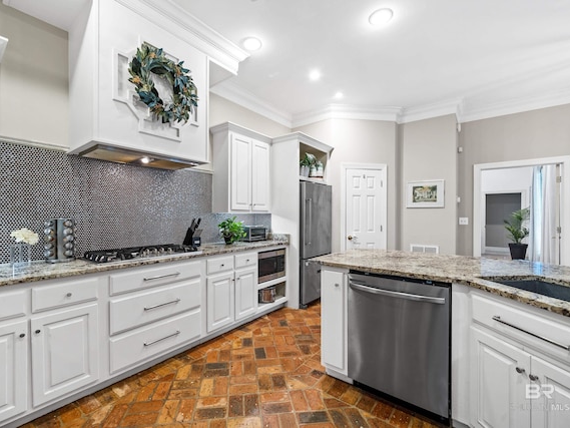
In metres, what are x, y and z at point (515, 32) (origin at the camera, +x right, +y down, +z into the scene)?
(2.21, -1.75, 2.70)

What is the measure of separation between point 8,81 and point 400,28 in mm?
3288

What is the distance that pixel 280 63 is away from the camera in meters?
3.12

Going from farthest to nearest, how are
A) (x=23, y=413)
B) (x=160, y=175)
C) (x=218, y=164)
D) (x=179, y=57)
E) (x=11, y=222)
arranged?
1. (x=218, y=164)
2. (x=160, y=175)
3. (x=179, y=57)
4. (x=11, y=222)
5. (x=23, y=413)

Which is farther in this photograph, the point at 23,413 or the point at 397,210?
the point at 397,210

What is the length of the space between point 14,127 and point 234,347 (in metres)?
2.57

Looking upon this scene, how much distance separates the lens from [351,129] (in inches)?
177

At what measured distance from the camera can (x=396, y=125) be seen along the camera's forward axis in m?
4.64

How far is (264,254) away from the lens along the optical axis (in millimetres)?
3354

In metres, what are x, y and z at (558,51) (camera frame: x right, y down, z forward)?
(2.96, -1.77, 3.07)

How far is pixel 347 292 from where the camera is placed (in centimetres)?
200

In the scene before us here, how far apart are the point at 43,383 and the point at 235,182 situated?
2432 mm

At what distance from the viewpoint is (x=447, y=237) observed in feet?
14.3

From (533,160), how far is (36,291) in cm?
600

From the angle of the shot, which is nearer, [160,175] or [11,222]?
[11,222]

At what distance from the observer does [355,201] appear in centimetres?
447

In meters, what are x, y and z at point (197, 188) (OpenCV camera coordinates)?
(-1.08, -0.31, 3.25)

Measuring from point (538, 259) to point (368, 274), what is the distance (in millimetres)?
5178

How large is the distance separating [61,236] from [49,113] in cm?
100

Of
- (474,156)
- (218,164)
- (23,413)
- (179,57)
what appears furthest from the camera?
(474,156)

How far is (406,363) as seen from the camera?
175 centimetres

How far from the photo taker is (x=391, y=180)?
4565 millimetres

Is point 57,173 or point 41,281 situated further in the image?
point 57,173
